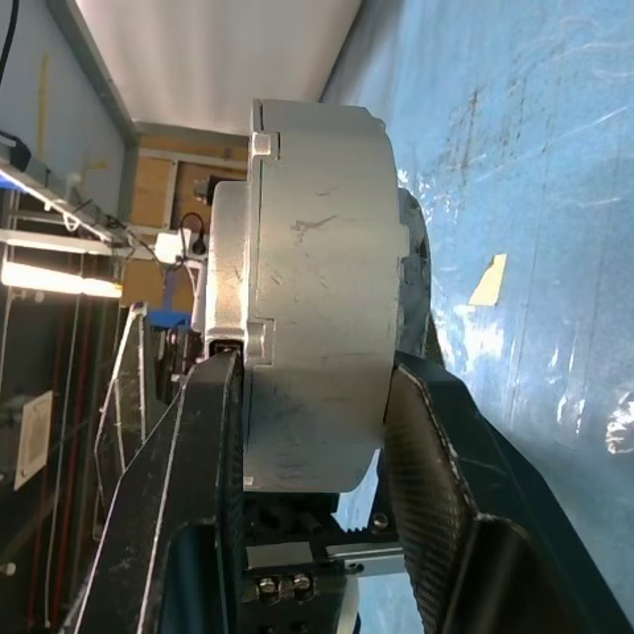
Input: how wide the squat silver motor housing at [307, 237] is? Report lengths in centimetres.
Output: 3.6 centimetres
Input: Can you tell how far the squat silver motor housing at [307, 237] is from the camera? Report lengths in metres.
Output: 0.089 metres
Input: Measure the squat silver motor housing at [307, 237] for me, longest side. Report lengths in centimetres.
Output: 7.8 centimetres
